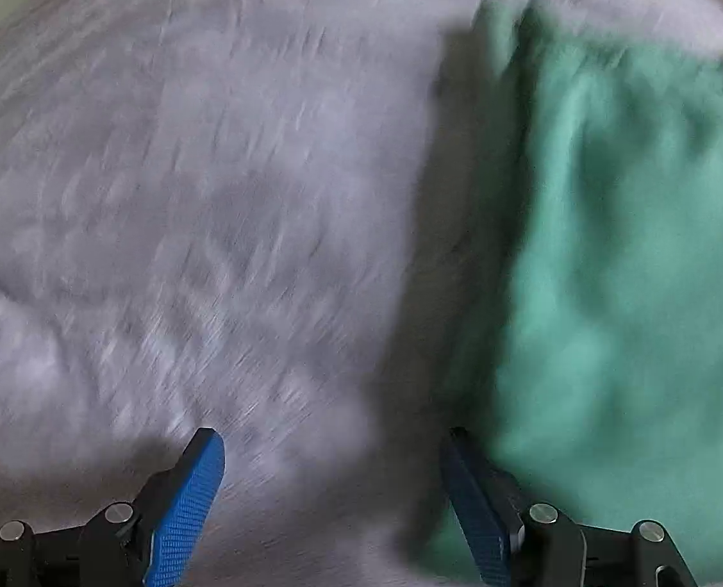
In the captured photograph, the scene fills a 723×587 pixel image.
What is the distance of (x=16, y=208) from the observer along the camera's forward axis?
6.38 inches

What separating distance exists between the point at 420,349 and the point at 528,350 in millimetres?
39

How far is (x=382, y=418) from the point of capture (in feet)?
0.420

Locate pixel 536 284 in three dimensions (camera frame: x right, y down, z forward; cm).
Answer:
(5.5, -0.4, 11.6)

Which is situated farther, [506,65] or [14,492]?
[506,65]

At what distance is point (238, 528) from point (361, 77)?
0.200 metres

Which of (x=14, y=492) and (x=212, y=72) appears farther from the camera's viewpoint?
(x=212, y=72)

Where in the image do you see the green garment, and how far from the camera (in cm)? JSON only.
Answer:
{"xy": [647, 304], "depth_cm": 11.4}

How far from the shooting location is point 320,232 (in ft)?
0.489

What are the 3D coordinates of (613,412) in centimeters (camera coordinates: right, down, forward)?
(8.3, 3.6, 10.6)

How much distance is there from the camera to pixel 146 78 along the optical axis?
0.587 feet

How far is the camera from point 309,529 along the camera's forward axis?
0.370ft

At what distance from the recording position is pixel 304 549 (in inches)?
4.31

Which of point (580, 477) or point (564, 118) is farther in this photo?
point (564, 118)

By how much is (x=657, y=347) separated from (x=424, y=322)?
88 mm

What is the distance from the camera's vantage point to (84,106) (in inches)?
7.10

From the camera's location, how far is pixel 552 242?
4.78 inches

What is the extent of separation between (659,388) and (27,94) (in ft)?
1.370
